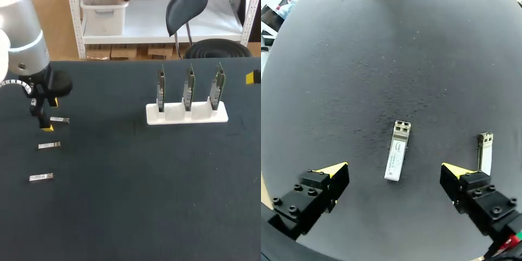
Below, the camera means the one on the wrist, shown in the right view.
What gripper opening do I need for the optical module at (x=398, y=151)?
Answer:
14 millimeters
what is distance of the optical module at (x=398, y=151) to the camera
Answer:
112 millimeters
